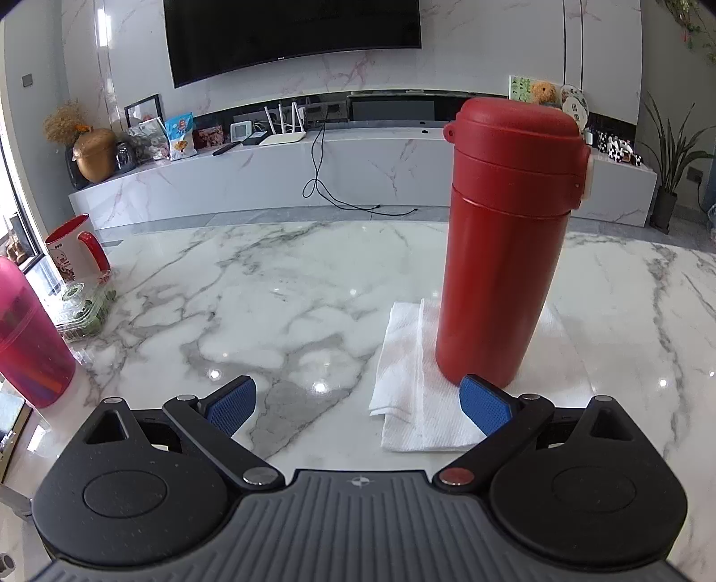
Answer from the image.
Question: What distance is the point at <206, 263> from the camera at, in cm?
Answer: 38.5 centimetres

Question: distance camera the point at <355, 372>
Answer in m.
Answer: 0.246 metres

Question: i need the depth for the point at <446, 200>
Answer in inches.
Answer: 54.3 inches

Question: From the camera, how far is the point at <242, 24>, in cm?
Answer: 107.3 centimetres

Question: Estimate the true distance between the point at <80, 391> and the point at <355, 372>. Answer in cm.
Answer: 27.2 centimetres

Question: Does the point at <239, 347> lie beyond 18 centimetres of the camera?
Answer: Yep

